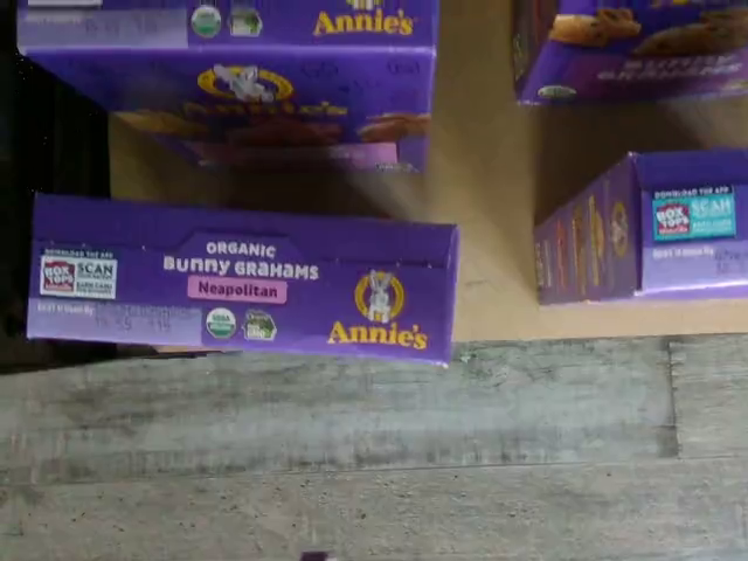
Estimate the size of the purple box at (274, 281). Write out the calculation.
Actual span ≈ 13.5 cm
Edges: (31, 265), (454, 293)
Span in pixels = sqrt((454 - 31)^2 + (293 - 265)^2) = 424 px
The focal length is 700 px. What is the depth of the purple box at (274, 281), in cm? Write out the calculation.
Distance = focal length * actual span / span in pixels = 700 * 13.5 / 424 = 22.3 cm
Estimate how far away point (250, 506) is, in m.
0.49
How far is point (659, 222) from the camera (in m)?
0.22
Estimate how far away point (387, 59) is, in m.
0.23
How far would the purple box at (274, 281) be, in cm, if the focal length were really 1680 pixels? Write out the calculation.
Distance = focal length * actual span / span in pixels = 1680 * 13.5 / 424 = 53.5 cm
